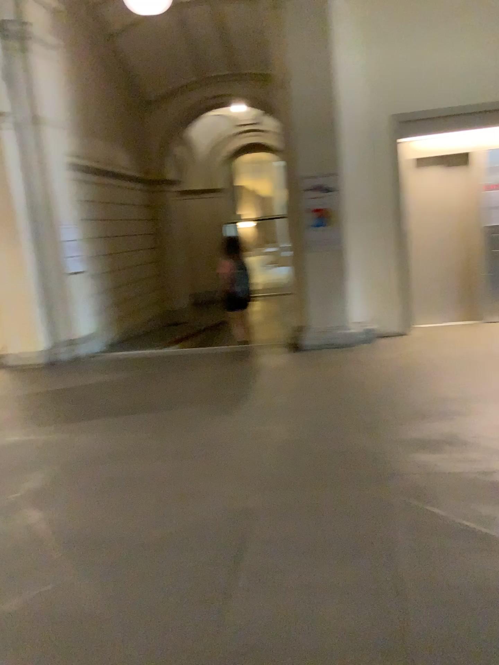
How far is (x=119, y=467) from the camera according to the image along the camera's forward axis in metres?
3.82

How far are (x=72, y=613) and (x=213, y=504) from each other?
1.01m

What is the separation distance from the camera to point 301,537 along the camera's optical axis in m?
2.75

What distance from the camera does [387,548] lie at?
2.59 metres

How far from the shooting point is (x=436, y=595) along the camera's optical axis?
2.25 metres

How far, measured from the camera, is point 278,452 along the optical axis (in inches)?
150

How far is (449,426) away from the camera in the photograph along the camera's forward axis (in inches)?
156

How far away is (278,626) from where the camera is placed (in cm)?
217

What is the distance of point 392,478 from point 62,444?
8.55 ft

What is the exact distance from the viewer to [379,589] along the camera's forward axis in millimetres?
2316

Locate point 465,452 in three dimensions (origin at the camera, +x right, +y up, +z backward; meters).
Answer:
(1.38, -0.81, -3.52)

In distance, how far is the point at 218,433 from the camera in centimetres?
430

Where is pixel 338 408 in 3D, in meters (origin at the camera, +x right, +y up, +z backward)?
(0.74, -0.68, -4.58)

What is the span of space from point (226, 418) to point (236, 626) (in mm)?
2503

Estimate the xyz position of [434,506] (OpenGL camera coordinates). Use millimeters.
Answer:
(976, -954, -2908)

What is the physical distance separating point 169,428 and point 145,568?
1942mm

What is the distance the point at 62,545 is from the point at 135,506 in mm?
473
